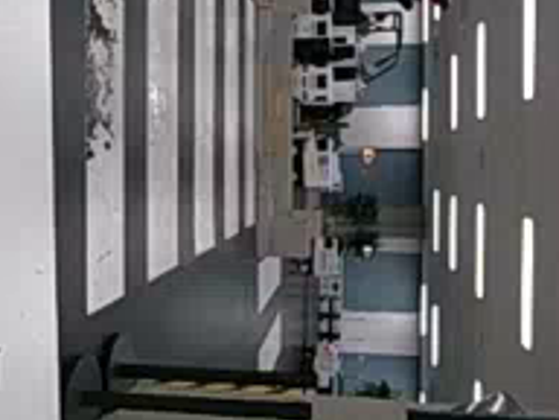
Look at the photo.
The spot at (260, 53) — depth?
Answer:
The distance from the camera to the spot at (260, 53) is 6.76m.
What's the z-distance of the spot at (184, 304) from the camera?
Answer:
The scene depth at the spot at (184, 304) is 3.91m.
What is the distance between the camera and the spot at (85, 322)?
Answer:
The spot at (85, 322) is at a depth of 2.46m.
